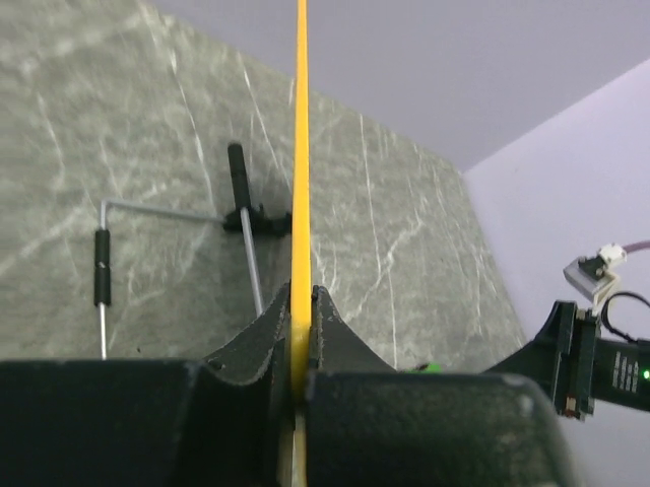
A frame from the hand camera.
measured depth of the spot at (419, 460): 1.2 inches.
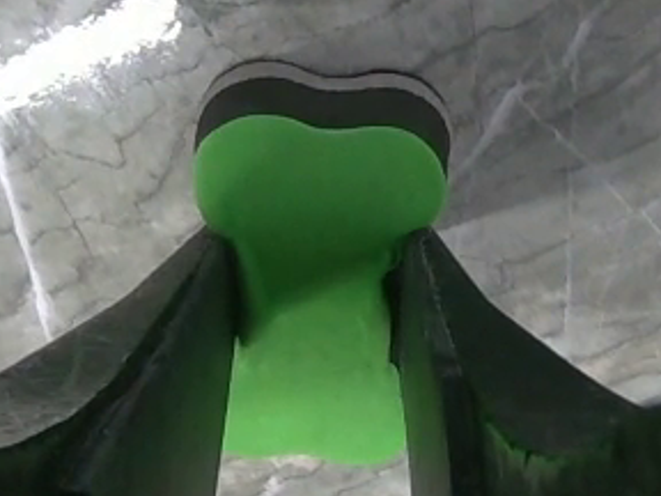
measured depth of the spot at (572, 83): 5.4 inches.
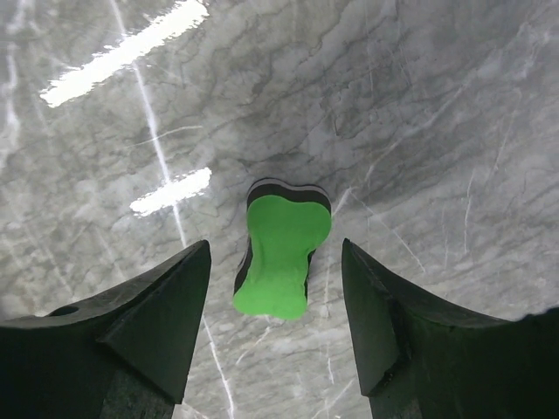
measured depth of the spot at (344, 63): 5.1 inches.
